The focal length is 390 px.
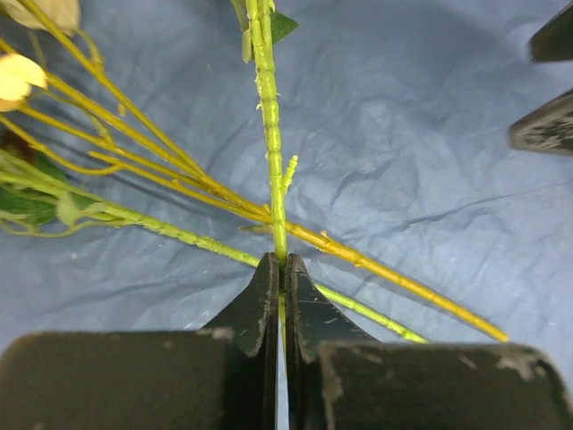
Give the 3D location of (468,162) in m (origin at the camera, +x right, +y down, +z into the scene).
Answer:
(0.102, -0.029, 0.216)

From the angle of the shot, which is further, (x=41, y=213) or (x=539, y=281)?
(x=539, y=281)

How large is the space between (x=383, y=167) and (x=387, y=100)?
0.117 feet

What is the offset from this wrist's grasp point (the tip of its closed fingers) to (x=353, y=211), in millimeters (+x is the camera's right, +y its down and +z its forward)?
(38, -21, 66)

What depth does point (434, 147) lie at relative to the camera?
0.213 meters

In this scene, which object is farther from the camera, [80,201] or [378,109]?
[378,109]

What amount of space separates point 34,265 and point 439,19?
24.8 centimetres

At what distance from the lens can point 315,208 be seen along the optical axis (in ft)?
0.700

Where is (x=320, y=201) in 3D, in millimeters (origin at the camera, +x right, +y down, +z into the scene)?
(19, -8, 213)

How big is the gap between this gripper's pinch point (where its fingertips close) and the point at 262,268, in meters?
0.026

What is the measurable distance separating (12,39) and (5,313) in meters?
0.139

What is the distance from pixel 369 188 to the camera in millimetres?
215

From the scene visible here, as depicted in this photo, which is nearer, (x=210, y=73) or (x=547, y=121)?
(x=547, y=121)

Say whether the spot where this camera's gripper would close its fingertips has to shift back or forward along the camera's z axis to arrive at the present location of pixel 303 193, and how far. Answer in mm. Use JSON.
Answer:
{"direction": "forward", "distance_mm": 63}

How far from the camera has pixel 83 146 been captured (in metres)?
0.197

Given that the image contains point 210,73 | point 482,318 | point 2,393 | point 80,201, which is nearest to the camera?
point 2,393

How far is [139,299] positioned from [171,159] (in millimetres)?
77

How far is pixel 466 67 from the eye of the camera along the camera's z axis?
20.8 cm

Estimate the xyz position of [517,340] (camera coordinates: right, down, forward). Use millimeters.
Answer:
(140, 76, 233)

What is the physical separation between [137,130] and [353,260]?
5.34 inches

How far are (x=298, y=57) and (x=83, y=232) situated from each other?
0.476ft

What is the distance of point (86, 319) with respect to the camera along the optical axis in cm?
20.4

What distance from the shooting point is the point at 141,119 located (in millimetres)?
200

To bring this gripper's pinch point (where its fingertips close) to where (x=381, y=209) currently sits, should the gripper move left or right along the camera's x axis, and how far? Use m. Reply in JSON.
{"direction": "right", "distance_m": 0.054}

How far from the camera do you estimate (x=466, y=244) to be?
223 mm

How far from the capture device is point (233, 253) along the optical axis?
0.198 m

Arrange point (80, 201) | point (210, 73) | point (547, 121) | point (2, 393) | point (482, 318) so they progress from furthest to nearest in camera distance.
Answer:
point (482, 318), point (210, 73), point (80, 201), point (547, 121), point (2, 393)
